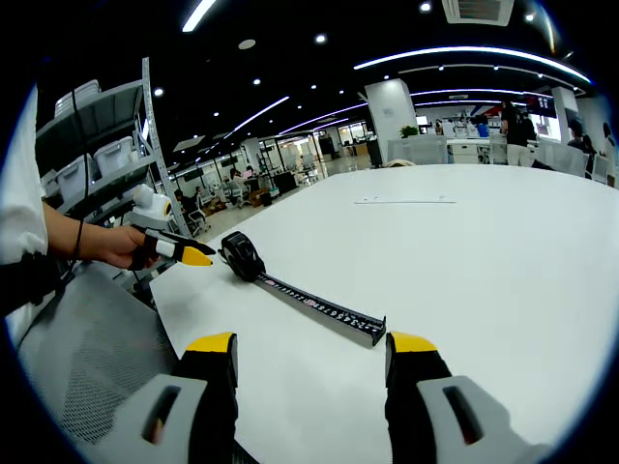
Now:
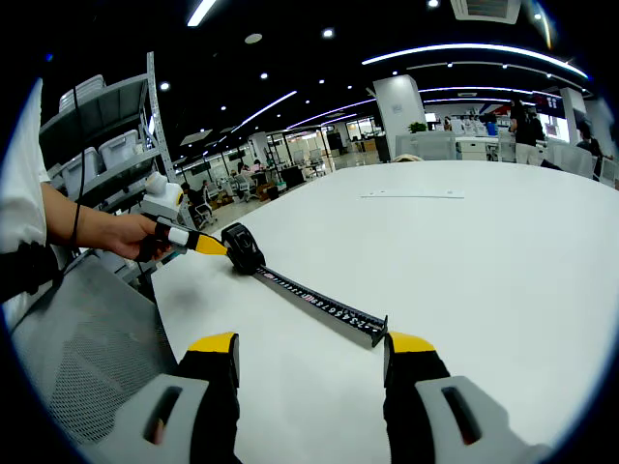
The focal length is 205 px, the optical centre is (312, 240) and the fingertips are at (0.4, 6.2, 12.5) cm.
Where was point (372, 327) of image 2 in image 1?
[372, 327]
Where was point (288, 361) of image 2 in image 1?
[289, 363]
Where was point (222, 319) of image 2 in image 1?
[224, 324]
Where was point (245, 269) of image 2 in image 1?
[246, 276]
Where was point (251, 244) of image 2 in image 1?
[252, 252]
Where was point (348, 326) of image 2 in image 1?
[349, 327]
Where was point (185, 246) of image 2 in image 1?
[172, 258]
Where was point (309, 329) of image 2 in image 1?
[309, 331]
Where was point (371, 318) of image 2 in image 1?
[371, 319]
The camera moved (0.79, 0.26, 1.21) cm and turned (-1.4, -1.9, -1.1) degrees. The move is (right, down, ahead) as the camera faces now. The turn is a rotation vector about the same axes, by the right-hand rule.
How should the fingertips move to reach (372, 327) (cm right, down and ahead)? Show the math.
Same point in image 1: (372, 327)
Lens distortion: small
Corrected for the turn = (372, 327) rotated by (1.4, 1.9, 1.1) degrees = (377, 323)
Disparity in x = 377 − 372 = 5 px, too small to triangulate
Depth ≈ 17.1 cm
Right of the camera ≈ 5.6 cm
Down from the camera ≈ 8.0 cm
From the fingertips = (right, down, depth) − fingertips = (5.6, 8.0, 17.1) − (0.4, 6.2, 12.5) = (5.2, 1.8, 4.6) cm
Would the fingertips close on that exact spot? no
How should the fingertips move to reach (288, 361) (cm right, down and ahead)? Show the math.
Same point in image 1: (289, 363)
Lens distortion: too large to triangulate
Depth ≈ 17.5 cm
Right of the camera ≈ -2.3 cm
Down from the camera ≈ 11.8 cm
From the fingertips = (right, down, depth) − fingertips = (-2.3, 11.8, 17.5) − (0.4, 6.2, 12.5) = (-2.7, 5.6, 5.0) cm
Would the fingertips close on that exact spot? no
